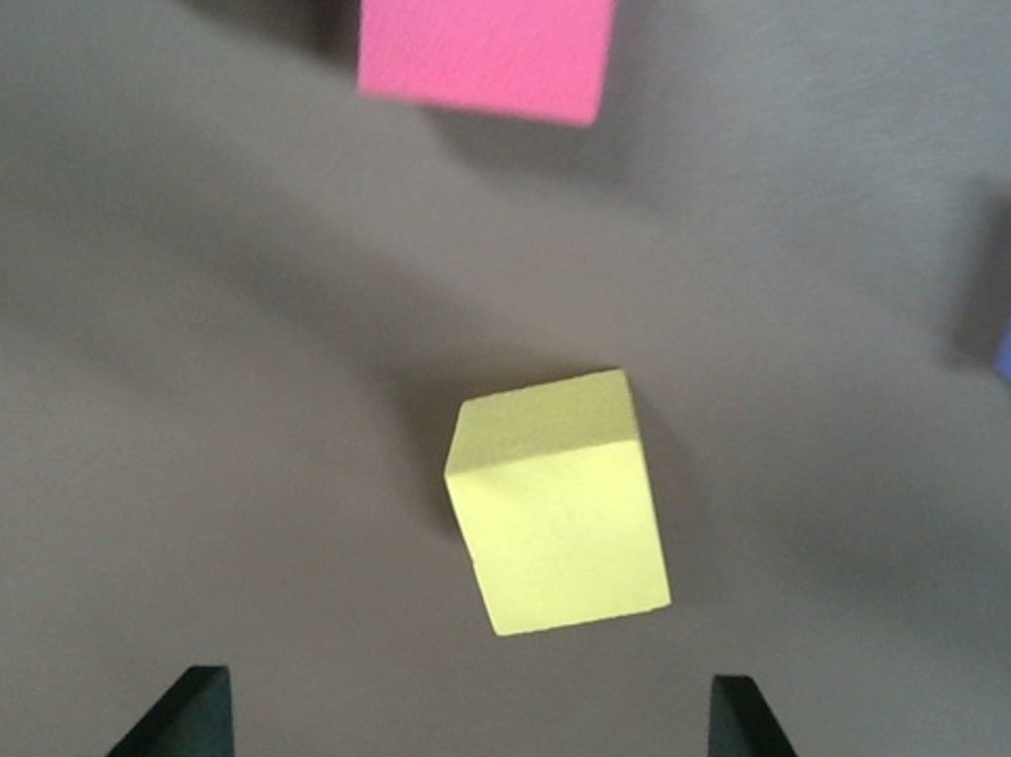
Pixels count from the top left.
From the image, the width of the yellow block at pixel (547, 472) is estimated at 2.3 inches.
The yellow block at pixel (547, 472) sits 9.6 inches from the camera.
